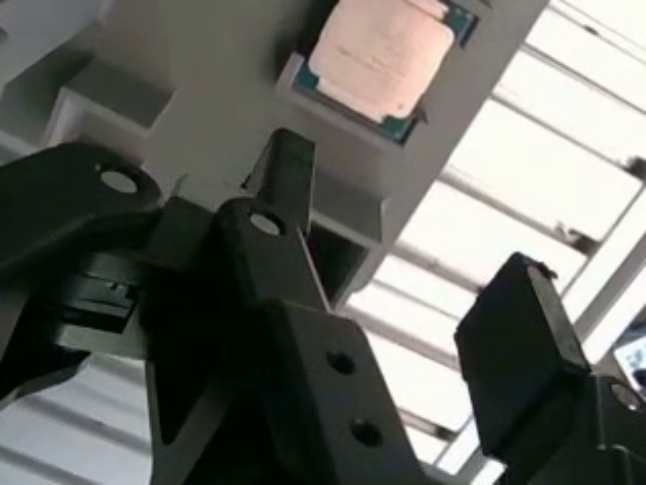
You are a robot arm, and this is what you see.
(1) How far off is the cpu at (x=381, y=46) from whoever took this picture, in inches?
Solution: 11in
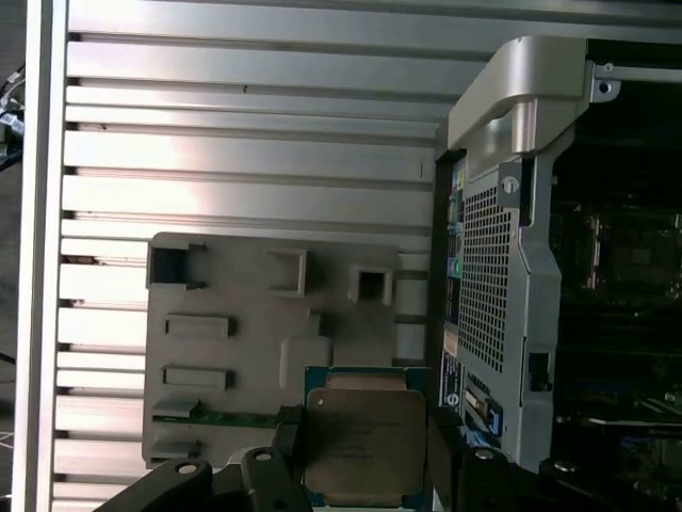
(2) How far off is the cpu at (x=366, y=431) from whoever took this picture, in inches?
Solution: 6in
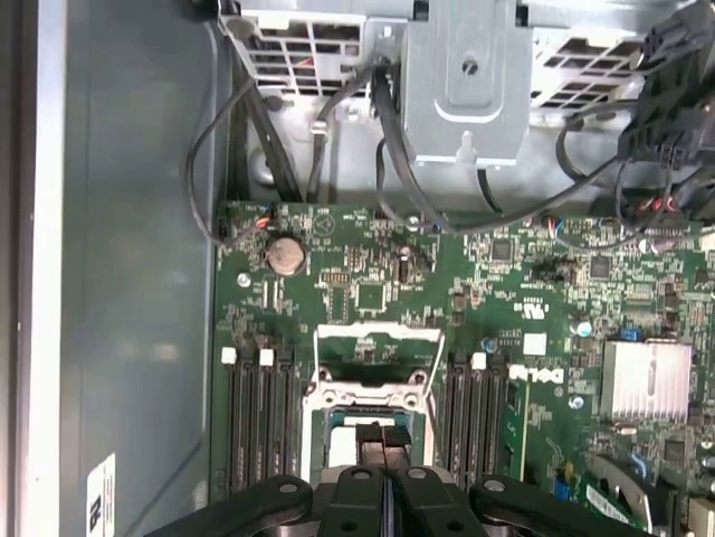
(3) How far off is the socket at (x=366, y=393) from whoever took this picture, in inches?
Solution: 10in
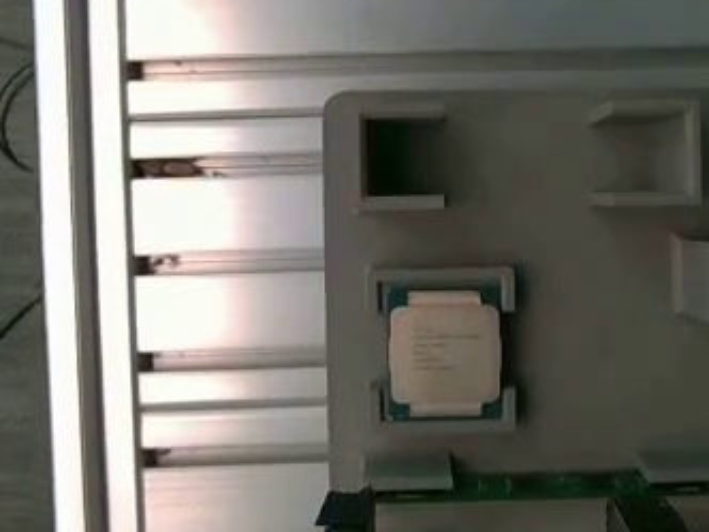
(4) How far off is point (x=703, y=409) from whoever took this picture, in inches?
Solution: 13in
